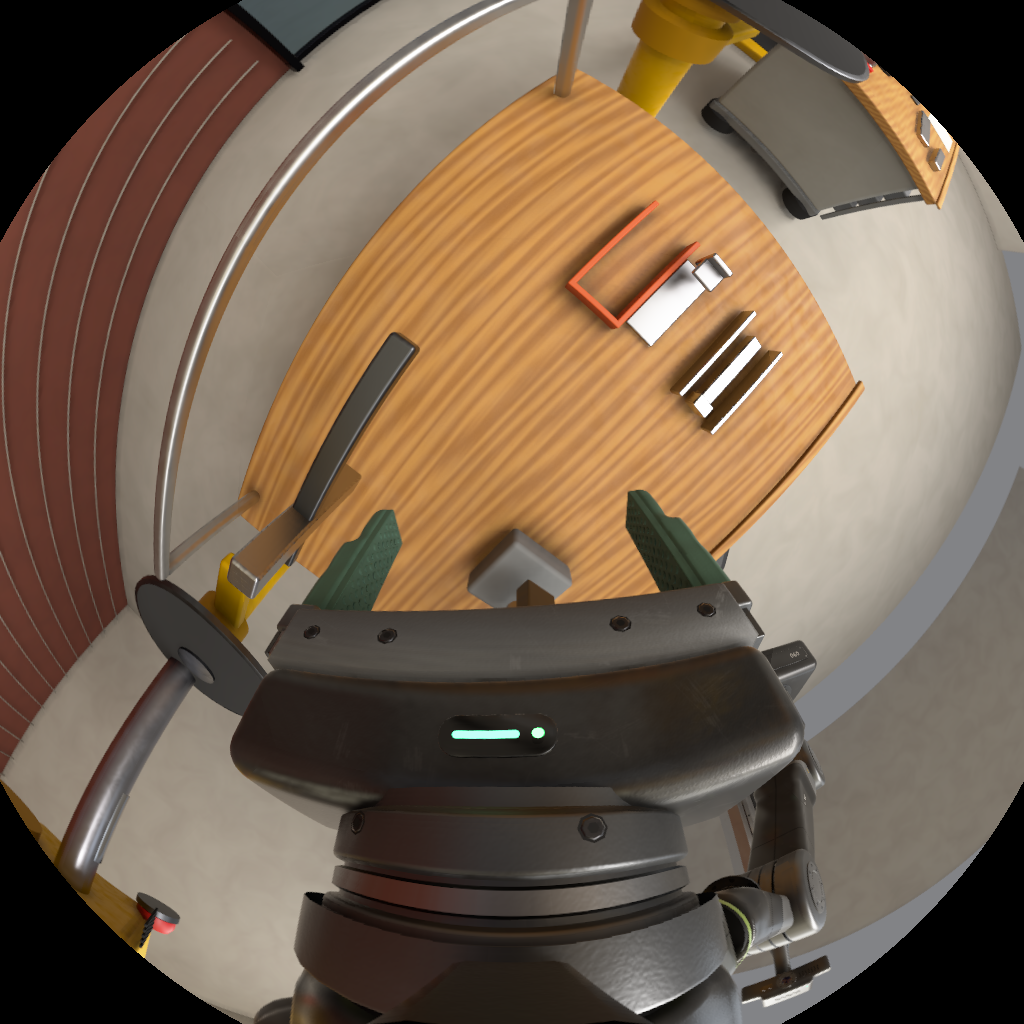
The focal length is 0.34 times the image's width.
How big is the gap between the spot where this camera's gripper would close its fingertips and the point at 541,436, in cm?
32.6

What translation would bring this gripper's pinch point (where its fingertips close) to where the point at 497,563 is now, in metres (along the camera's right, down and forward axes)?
(-0.020, 0.071, 0.335)

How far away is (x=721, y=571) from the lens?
0.097 m

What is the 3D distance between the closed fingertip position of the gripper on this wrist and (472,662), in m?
0.105

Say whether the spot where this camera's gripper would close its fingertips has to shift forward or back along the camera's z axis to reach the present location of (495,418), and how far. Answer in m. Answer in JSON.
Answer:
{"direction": "forward", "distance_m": 0.295}

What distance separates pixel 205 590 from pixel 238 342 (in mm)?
1635

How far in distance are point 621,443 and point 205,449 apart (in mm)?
1832

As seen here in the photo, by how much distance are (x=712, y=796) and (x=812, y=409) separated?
2.166 ft

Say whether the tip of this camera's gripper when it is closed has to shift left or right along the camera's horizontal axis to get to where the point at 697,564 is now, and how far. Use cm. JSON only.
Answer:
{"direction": "right", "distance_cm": 6.0}

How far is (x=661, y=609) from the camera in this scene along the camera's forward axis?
0.070m

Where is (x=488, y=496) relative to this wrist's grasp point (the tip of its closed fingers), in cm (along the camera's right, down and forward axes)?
(-3.4, -2.6, 34.6)

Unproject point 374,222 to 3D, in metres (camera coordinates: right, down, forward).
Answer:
(-0.483, -1.017, 0.859)

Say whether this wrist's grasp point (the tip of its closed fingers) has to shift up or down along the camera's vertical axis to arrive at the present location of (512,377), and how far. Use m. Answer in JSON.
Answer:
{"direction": "up", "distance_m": 0.179}

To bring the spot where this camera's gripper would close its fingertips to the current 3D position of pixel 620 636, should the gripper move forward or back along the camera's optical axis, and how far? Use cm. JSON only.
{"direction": "back", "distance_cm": 9.9}

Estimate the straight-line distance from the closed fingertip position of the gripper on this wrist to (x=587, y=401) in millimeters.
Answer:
336

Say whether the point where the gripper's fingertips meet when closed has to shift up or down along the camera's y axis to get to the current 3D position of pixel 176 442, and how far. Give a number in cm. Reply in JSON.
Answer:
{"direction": "up", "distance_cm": 6.8}

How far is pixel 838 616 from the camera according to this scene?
1.691 m

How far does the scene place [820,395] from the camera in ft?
1.354

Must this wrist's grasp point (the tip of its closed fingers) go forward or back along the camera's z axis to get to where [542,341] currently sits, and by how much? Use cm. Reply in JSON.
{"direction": "forward", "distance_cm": 24.8}

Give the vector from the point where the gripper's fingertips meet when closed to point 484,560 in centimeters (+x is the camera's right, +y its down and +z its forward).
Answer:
(-4.2, 7.3, 37.4)
